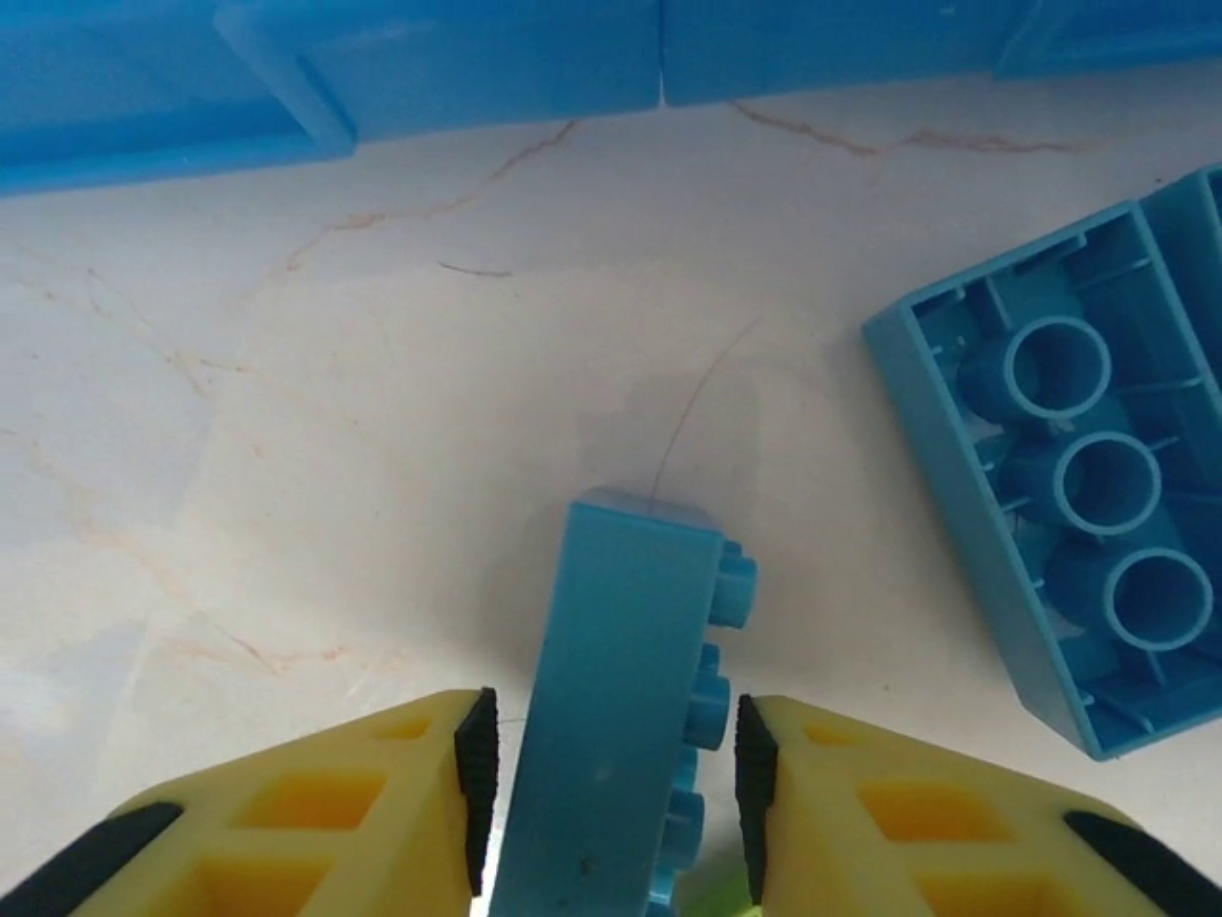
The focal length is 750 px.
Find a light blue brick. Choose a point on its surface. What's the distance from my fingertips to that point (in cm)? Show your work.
Where the fingertips would meet: pixel (618, 726), depth ~ 9.4 cm
Light blue brick: pixel (611, 652), depth ~ 8.9 cm
Forward = object depth - fingertip depth = 8.9 - 9.4 = -0.5 cm
Right of the fingertips ~ -0.1 cm
Down from the fingertips ~ -1.1 cm
Total distance = sqrt(forward**2 + right**2 + down**2) = sqrt((-0.5)**2 + (-0.1)**2 + (-1.1)**2) = 1.2 cm
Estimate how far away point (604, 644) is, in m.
0.089
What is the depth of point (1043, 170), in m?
0.114
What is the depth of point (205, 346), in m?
0.124
